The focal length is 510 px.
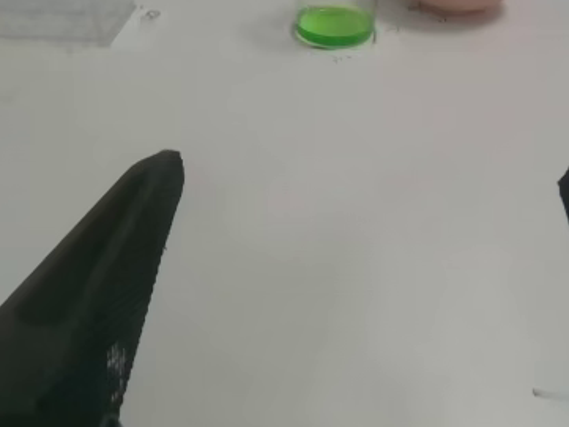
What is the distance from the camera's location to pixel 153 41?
1.525 feet

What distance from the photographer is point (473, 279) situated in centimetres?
26.7

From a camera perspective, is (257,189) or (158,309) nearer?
(158,309)

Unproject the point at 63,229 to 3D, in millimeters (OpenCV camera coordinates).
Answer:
(-125, 9, 305)

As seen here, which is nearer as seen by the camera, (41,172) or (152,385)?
(152,385)

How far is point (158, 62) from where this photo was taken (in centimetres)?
43.9

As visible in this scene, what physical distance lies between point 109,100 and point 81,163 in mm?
74

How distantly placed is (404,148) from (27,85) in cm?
29.9

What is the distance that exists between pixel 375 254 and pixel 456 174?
0.090 metres

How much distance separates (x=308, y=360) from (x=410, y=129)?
0.194 metres

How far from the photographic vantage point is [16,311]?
0.079 m

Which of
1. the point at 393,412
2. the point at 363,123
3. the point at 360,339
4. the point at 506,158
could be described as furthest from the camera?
the point at 363,123

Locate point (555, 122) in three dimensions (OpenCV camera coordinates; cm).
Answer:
(20.3, -6.8, 36.3)

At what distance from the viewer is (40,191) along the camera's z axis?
1.078 feet

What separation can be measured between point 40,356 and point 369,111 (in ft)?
1.102

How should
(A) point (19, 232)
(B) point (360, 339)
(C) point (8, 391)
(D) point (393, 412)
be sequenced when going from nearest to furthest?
1. (C) point (8, 391)
2. (D) point (393, 412)
3. (B) point (360, 339)
4. (A) point (19, 232)

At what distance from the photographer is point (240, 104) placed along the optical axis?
0.389 m

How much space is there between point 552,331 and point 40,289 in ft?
0.779

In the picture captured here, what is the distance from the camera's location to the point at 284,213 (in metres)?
0.307

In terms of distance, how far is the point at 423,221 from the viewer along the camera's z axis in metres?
0.298

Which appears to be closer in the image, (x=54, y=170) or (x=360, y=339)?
(x=360, y=339)

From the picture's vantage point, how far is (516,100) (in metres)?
0.385

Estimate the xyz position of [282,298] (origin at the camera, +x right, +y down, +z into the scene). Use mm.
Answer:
(0, 43, 265)
